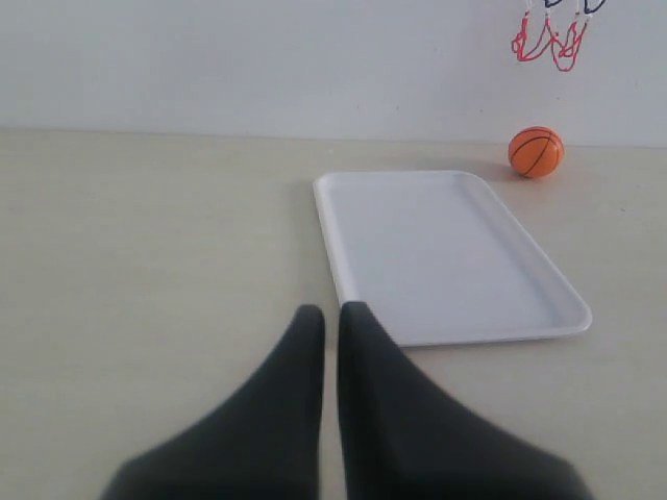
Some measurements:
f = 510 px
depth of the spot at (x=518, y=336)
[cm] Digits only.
38.5
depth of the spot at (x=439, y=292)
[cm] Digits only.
42.7
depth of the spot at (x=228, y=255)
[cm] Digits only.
45.5
